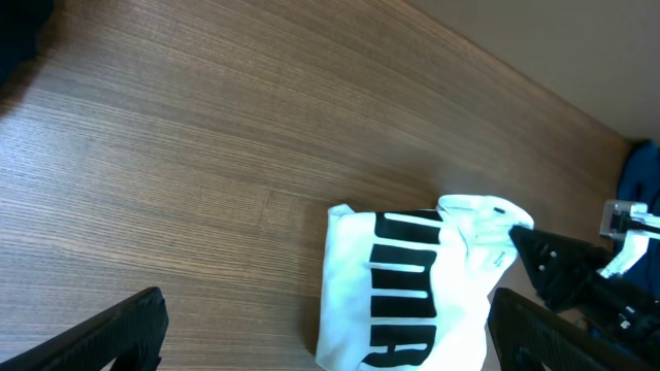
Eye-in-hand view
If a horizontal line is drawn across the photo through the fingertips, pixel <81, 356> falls below it.
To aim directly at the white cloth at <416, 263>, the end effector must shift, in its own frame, down.
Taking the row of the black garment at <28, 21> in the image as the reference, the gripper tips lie below it.
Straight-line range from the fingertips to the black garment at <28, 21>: 32.8 cm.
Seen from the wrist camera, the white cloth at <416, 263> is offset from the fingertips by 9.3 cm to the right.
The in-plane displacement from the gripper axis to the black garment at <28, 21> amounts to 23.5 cm to the left and 7.4 cm up.
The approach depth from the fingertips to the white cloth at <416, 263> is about 22.0 cm.
